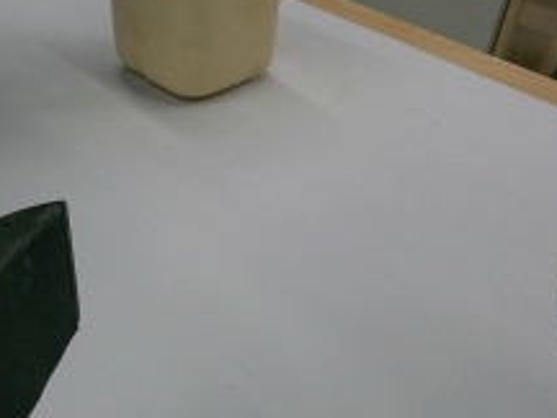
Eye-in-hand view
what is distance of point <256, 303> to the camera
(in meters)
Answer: 0.217
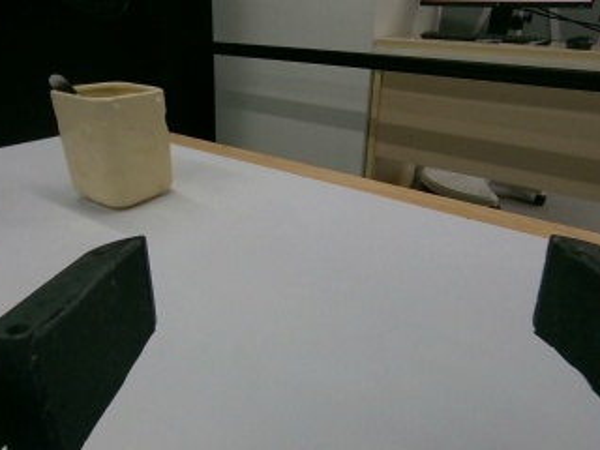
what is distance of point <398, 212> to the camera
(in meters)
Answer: 0.418
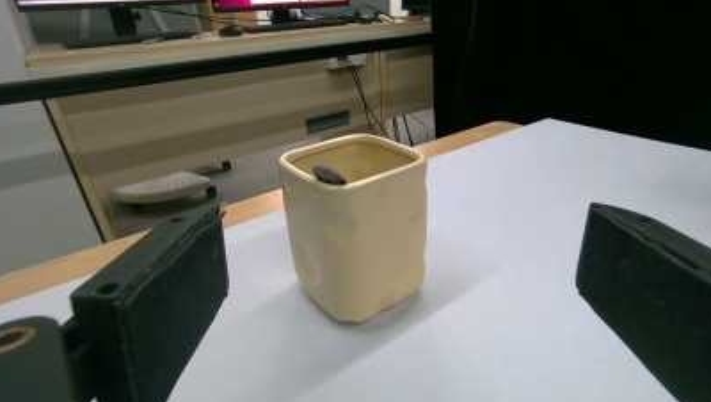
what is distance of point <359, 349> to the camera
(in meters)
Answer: 0.251
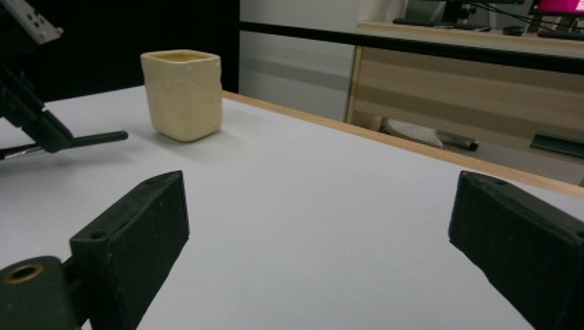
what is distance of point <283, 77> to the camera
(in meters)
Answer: 1.703
